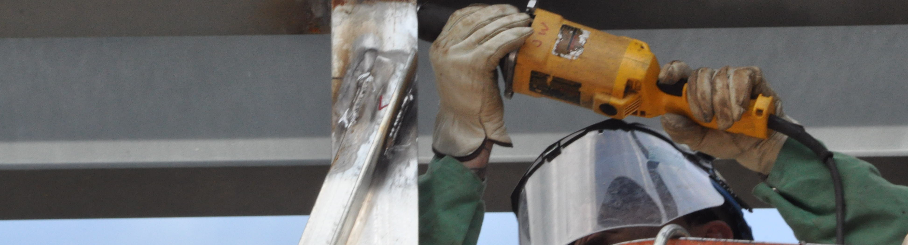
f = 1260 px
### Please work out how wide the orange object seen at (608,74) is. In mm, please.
107 millimetres.

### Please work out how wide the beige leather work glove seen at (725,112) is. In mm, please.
144 millimetres.

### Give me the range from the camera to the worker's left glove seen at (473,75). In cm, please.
179.6 centimetres.

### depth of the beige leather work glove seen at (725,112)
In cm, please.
173.0 centimetres.

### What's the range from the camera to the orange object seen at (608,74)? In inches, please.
67.8 inches.

